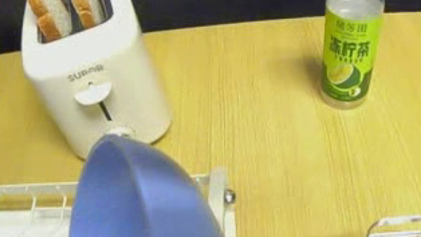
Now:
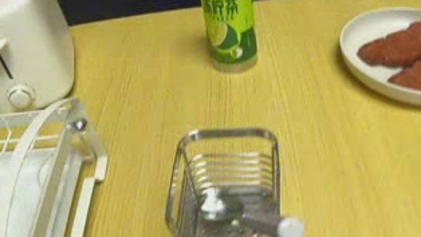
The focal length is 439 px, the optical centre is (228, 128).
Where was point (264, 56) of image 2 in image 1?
[374, 91]
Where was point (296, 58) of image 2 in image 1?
[405, 94]
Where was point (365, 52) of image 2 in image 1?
out of view
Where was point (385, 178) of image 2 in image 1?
out of view
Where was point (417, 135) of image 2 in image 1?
out of view
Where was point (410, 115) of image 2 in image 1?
out of view
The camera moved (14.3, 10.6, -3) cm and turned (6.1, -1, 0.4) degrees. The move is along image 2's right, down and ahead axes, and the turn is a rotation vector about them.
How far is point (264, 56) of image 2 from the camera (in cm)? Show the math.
Match in image 1: (374, 91)
Lens distortion: too large to triangulate
Depth: about 55.7 cm
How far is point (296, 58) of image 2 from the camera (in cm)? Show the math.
Match in image 1: (405, 94)
Lens distortion: too large to triangulate
Depth: about 54.7 cm
